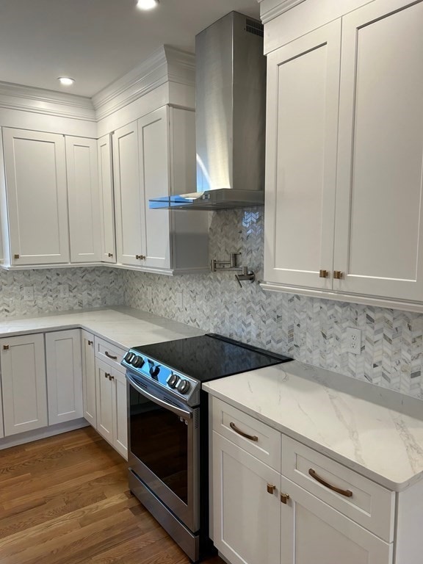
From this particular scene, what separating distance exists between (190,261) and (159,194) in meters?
0.49

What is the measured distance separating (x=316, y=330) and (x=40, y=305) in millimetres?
2653

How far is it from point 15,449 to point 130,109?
8.91 feet

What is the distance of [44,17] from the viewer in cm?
206

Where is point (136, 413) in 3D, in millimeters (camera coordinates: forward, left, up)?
(2381, 438, -770)

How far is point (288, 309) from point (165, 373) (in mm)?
748

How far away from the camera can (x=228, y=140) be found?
212cm

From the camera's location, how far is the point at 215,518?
6.22 feet

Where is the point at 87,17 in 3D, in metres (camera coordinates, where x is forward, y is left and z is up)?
(2.06, 0.63, 1.35)

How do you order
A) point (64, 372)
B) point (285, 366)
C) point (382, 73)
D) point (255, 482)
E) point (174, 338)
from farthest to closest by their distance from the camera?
point (64, 372) > point (174, 338) > point (285, 366) > point (255, 482) > point (382, 73)

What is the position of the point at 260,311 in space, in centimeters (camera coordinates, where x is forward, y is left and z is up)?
(243, -29, -17)

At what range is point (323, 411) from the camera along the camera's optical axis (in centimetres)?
157

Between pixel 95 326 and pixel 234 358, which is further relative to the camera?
pixel 95 326

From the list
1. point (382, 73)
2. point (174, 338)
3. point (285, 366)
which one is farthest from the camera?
point (174, 338)

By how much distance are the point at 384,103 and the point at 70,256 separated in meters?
2.80

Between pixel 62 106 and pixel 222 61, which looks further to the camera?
pixel 62 106

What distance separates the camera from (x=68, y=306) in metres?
3.87

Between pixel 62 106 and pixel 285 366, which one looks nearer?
pixel 285 366

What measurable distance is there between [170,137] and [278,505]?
6.96 ft

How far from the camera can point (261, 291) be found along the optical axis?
2406 millimetres

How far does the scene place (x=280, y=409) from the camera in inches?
62.7

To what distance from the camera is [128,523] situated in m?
2.29

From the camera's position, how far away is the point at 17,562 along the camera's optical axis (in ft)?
6.62
